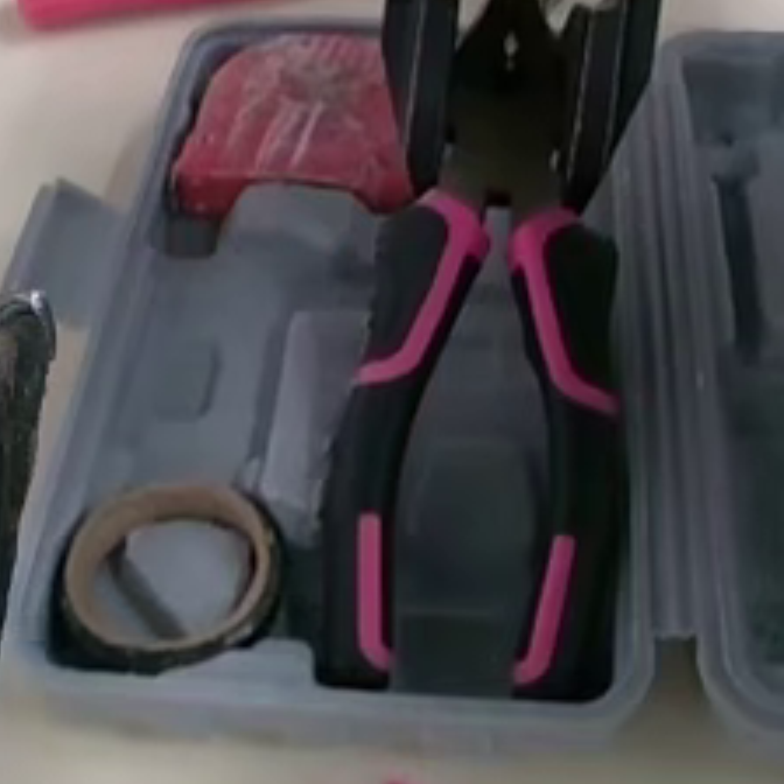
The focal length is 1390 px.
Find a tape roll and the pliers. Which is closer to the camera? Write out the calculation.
Tape roll: at (106, 645), depth ≈ 24.8 cm
Pliers: at (509, 68), depth ≈ 30.8 cm
Comparison: 24.8 < 30.8
Closer to the camera: tape roll
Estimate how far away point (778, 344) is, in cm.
29.3
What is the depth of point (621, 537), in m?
0.255
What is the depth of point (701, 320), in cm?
29.6
